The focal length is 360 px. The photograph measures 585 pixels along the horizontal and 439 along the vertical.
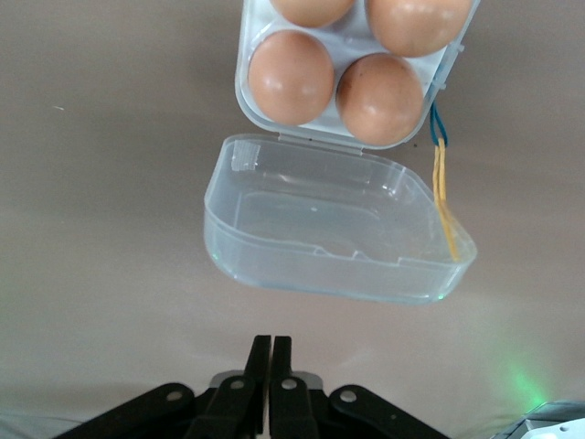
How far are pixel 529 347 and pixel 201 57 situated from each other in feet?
1.514

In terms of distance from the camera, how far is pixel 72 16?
0.609ft

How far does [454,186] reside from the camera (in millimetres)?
264

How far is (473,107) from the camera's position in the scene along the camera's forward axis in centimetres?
22.5

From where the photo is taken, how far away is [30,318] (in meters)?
0.347

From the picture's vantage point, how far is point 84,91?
210 millimetres

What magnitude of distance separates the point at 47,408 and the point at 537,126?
0.634 meters

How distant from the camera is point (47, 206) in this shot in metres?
0.262

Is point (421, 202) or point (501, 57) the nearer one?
point (421, 202)

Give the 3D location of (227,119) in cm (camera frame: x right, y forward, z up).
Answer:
(-4.3, 22.5, 6.6)

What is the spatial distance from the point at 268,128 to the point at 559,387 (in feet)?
1.826

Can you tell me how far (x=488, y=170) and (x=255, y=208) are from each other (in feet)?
0.600

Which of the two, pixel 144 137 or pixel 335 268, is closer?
pixel 335 268

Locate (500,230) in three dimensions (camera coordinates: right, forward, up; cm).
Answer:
(17.2, 29.5, -0.6)

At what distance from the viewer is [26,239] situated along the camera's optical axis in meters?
0.281

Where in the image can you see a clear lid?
(339, 224)

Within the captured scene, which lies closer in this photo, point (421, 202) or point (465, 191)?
point (421, 202)

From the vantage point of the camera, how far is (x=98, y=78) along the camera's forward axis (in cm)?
20.6
